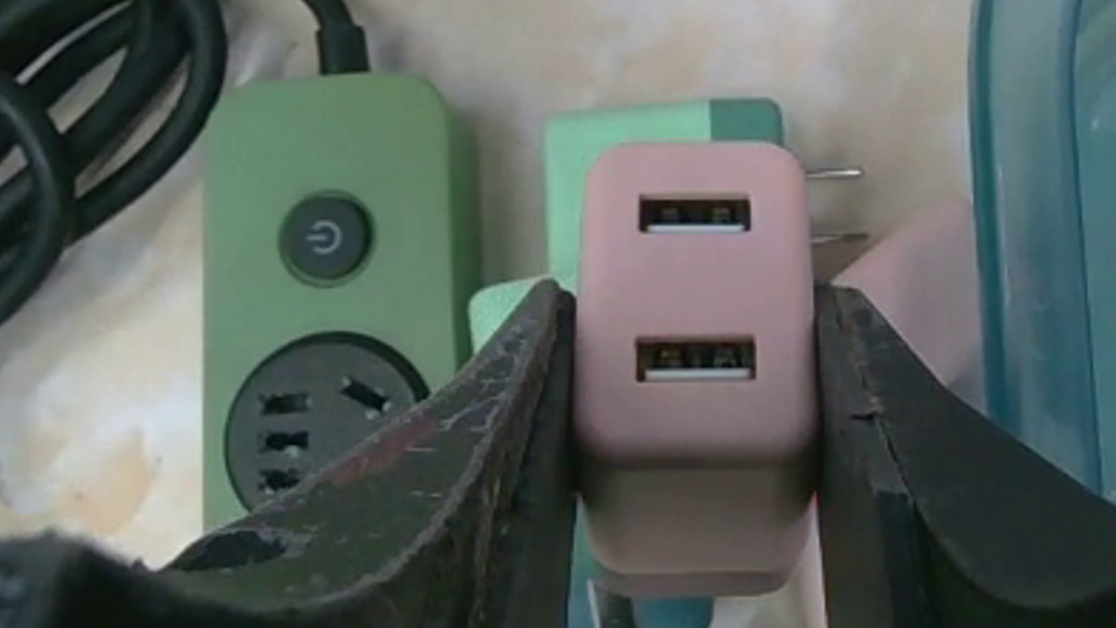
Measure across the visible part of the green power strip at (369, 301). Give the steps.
Physical span ≈ 4.7 cm
Edges: (204, 301), (466, 301)
Span in pixels = 466 - 204 = 262 px
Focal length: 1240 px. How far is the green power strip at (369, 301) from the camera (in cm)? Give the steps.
Distance = focal length * physical span / span in pixels = 1240 * 4.7 / 262 = 22.2 cm
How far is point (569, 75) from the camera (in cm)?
26.2
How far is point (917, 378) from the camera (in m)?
0.108
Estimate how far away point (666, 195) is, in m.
0.132
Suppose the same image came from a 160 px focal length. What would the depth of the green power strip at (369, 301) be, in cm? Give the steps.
Distance = focal length * physical span / span in pixels = 160 * 4.7 / 262 = 2.9 cm
